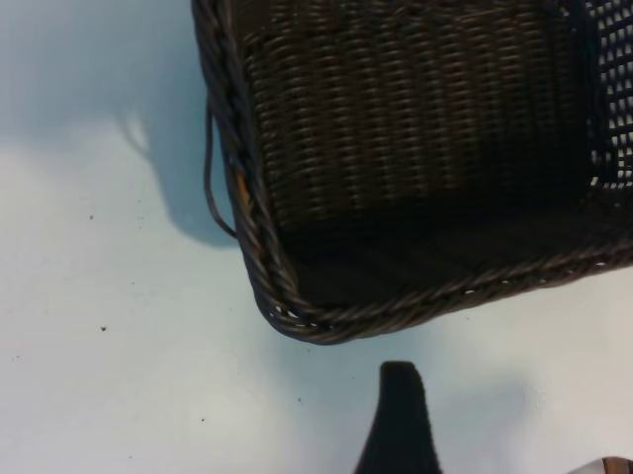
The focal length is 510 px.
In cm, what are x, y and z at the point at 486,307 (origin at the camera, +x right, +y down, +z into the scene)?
(11.4, 5.9, 35.9)

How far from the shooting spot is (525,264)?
0.855 feet

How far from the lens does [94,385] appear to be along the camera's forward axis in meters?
0.280

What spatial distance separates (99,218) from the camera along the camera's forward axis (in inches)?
11.05

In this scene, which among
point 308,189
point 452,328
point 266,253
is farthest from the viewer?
point 452,328

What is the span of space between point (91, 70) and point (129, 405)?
7.27 inches

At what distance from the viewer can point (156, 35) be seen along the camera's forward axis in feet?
0.951

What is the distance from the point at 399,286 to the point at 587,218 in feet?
0.483

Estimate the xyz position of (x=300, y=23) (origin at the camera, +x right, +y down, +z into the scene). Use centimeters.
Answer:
(-1.3, -11.7, 30.1)

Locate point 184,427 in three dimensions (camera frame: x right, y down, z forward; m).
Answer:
(-0.079, 0.117, 0.294)

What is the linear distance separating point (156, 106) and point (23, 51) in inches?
2.73

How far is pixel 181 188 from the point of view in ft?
0.967

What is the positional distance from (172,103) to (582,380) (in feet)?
1.138

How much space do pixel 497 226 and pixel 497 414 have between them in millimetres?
138

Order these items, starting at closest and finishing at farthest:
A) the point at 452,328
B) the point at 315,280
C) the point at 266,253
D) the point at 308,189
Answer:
the point at 266,253, the point at 315,280, the point at 308,189, the point at 452,328

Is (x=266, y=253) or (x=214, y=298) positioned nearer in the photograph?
(x=266, y=253)

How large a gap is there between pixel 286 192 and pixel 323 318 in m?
0.096

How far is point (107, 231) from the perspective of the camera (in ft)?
0.925

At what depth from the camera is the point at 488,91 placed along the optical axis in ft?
1.111

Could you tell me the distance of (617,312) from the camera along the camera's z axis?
395 mm

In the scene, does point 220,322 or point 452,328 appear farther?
point 452,328

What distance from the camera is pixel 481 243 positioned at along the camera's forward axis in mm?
295

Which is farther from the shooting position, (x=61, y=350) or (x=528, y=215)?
(x=528, y=215)
